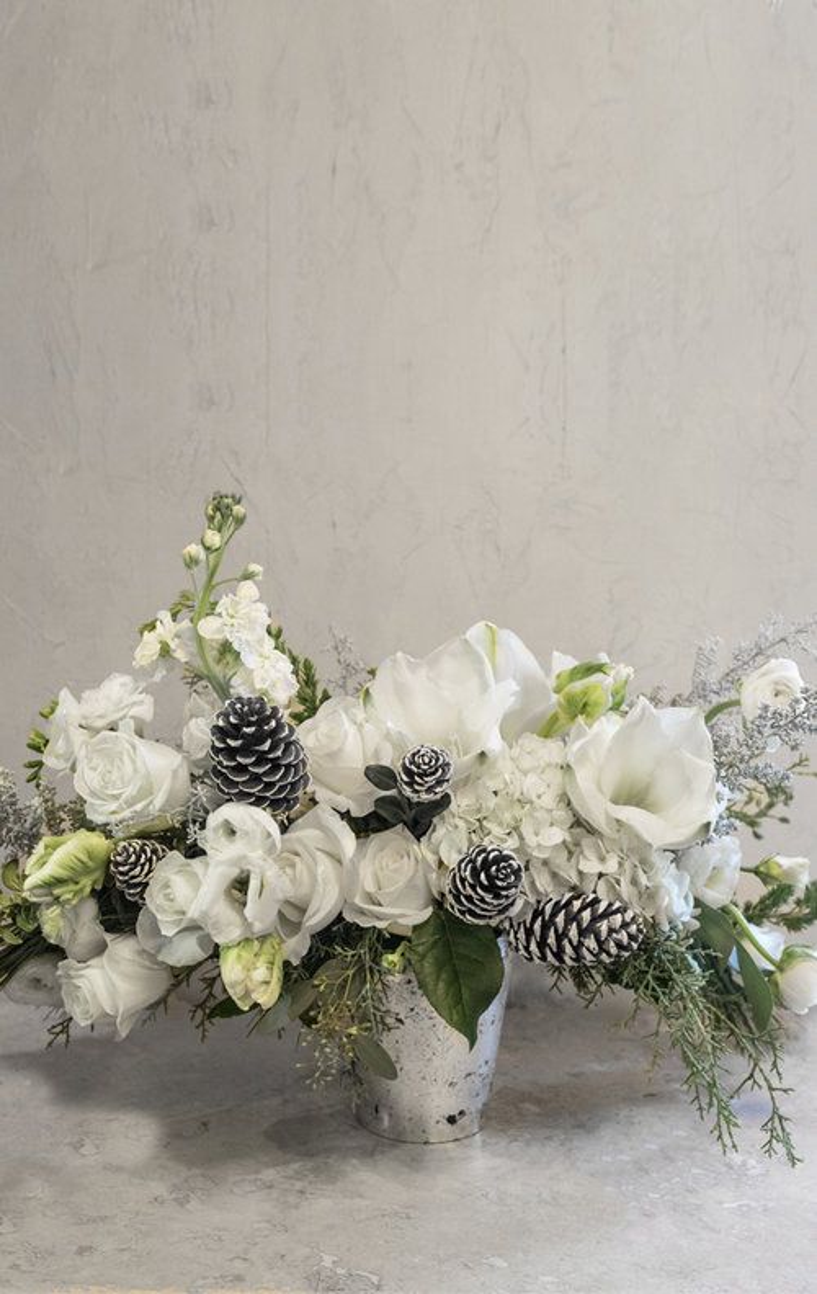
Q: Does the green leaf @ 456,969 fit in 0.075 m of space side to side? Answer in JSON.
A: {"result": true}
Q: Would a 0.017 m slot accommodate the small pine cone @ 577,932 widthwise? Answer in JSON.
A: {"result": false}
